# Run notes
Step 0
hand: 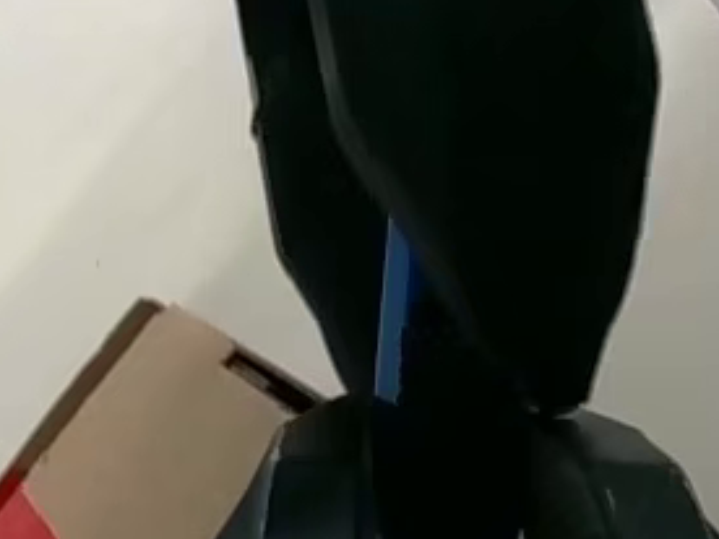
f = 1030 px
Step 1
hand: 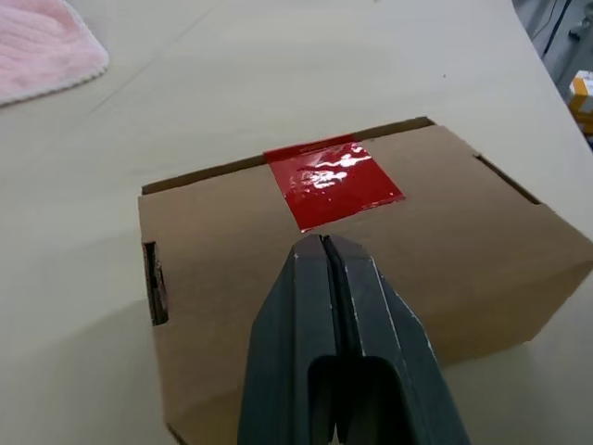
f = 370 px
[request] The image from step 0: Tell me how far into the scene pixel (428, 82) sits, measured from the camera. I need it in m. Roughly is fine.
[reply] 0.08
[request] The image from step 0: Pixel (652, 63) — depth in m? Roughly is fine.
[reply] 0.09
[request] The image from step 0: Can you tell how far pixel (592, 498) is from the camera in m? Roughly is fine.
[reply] 0.07
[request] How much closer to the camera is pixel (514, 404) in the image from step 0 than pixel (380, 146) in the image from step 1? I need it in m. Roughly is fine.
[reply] 0.06
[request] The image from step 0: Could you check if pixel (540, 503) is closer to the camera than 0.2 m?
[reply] yes
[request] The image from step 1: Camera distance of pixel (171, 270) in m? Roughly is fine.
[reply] 0.11
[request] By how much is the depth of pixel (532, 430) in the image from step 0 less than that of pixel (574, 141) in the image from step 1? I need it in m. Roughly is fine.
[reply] 0.17
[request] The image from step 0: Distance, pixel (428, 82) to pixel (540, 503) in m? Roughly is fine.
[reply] 0.04
